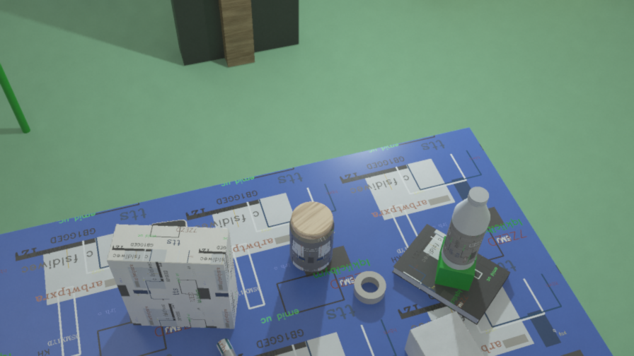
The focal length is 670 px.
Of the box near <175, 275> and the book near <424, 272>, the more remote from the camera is the book.
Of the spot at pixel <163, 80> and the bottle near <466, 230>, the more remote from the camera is the spot at pixel <163, 80>.
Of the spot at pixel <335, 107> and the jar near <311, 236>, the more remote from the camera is the spot at pixel <335, 107>.
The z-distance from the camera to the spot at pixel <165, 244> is 995 mm.
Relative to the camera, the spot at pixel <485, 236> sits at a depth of 1264 mm.
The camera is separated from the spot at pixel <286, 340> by 1124 mm.
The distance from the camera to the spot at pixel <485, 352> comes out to 1118 mm.
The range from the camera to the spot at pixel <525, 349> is 1122 mm.
